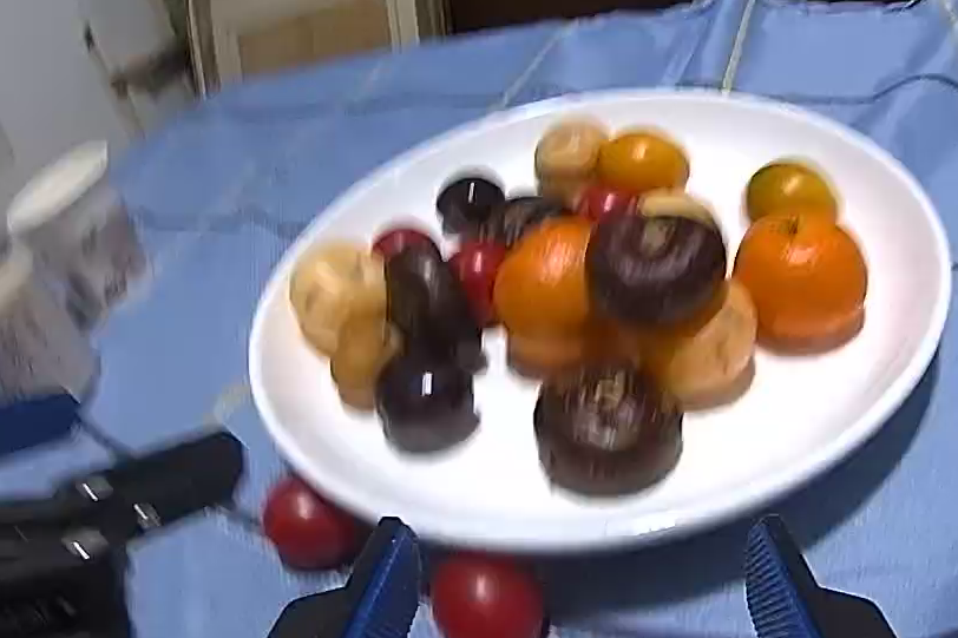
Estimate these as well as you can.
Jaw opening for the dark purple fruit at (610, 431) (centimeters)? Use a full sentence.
To grasp the dark purple fruit at (610, 431), the gripper must open about 4.1 centimetres.
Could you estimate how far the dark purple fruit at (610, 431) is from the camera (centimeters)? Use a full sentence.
As far as I can tell, the dark purple fruit at (610, 431) is 19.8 centimetres from the camera.
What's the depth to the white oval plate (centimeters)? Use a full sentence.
As far as I can tell, the white oval plate is 21.6 centimetres from the camera.
